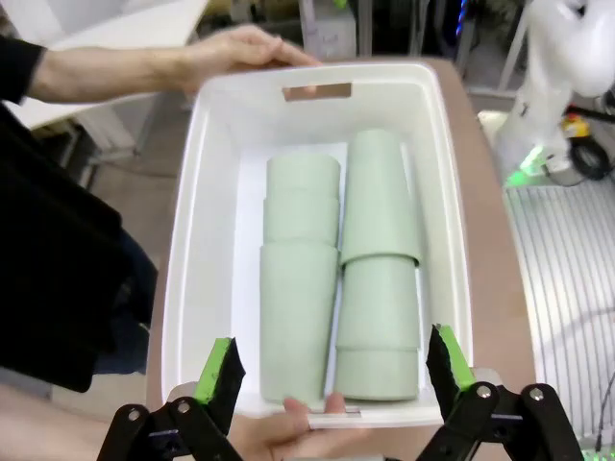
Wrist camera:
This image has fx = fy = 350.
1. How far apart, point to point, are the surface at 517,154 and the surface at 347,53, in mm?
1404 mm
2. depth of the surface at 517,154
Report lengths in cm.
71.3 cm
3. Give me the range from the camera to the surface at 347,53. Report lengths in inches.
70.5 in
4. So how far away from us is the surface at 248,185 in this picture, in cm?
42.2 cm
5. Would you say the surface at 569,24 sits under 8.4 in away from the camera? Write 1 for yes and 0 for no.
0
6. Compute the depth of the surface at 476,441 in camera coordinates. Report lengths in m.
0.074 m
